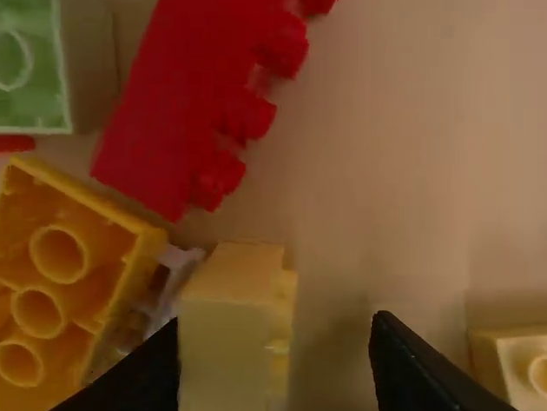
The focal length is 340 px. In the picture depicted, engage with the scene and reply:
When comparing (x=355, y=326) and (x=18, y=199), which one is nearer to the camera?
(x=18, y=199)

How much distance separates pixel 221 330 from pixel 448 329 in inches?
2.86

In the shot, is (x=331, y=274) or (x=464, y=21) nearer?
(x=464, y=21)

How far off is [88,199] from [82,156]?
0.128 ft

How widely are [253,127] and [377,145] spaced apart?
37mm

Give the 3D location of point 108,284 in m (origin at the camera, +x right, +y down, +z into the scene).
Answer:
(-0.039, 0.019, 0.081)

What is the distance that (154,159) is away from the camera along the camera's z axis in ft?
0.219

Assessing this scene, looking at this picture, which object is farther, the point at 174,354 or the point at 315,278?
the point at 315,278

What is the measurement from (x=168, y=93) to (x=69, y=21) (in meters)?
0.032

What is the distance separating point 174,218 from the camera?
7.0 centimetres

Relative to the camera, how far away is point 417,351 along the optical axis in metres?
0.068

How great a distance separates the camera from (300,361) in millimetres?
110

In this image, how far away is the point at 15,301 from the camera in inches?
3.04

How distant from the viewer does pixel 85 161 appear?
103mm

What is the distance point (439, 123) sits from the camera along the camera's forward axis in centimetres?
8.7

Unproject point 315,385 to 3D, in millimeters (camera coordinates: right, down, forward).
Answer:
(14, 60, 112)

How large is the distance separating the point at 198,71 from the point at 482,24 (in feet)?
0.226

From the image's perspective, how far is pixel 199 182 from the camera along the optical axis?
6.9 cm

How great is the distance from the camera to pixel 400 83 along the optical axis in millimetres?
86

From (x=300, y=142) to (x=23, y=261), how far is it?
0.241ft

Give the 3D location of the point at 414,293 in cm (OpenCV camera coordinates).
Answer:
(4.2, 2.6, 9.9)
